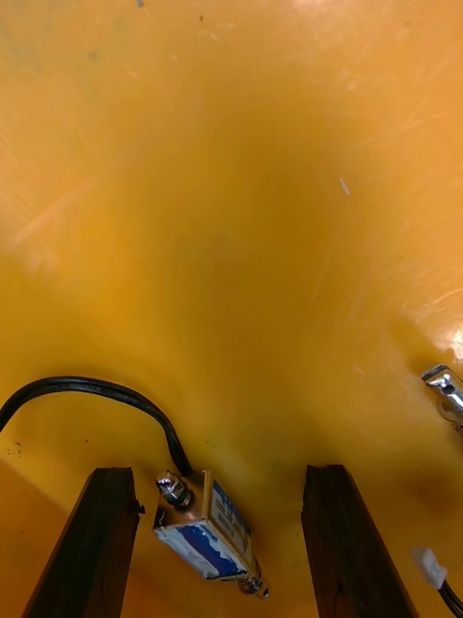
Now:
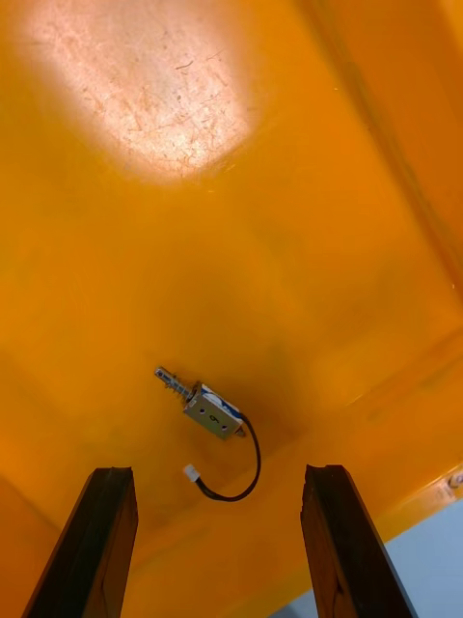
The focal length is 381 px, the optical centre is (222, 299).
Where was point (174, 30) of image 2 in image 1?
out of view
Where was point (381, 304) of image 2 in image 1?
out of view
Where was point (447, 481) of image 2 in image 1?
out of view
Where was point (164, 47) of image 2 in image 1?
out of view
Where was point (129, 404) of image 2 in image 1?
[321, 421]
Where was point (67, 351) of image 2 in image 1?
[199, 297]
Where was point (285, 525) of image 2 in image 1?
out of view
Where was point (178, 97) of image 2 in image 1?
out of view
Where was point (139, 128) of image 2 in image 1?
out of view
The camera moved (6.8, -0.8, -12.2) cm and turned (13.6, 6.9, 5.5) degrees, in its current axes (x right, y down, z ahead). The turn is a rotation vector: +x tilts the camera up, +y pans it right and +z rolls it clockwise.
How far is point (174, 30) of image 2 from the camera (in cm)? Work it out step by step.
Match in image 1: out of view, so can't triangulate
Estimated depth ≈ 16.7 cm
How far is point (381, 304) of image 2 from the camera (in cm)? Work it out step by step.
Match in image 1: out of view, so can't triangulate
Estimated depth ≈ 20.5 cm
